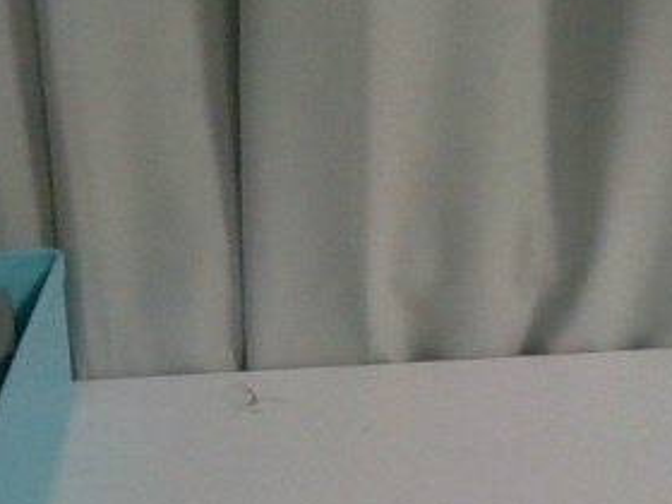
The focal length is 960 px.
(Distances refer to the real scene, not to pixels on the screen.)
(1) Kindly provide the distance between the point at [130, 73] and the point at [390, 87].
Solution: 0.148 metres
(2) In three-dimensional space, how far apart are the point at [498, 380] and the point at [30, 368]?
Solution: 0.314 metres
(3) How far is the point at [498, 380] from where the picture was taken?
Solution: 0.647 metres
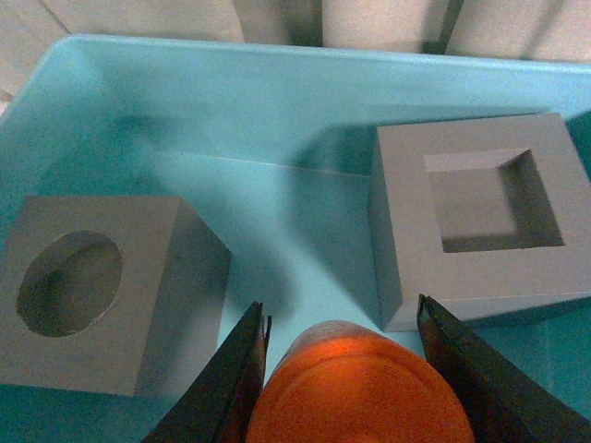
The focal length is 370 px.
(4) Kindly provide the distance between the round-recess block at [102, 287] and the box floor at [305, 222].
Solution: 0.136 metres
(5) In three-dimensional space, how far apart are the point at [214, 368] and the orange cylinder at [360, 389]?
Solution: 0.029 metres
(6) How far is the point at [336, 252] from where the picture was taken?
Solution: 0.248 metres
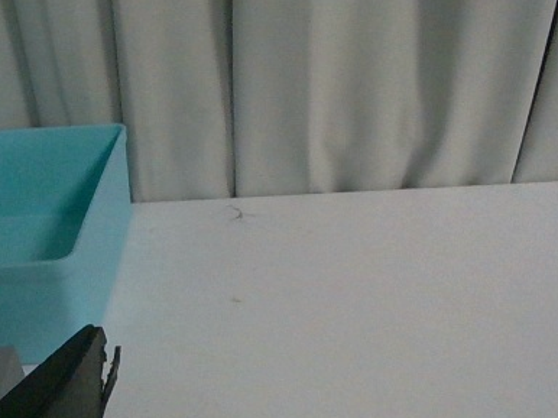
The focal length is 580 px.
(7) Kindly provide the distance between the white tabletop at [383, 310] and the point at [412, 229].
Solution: 0.132 metres
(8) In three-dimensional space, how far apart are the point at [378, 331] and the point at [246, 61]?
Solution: 0.282 metres
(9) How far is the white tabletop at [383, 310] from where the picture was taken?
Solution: 0.503 metres
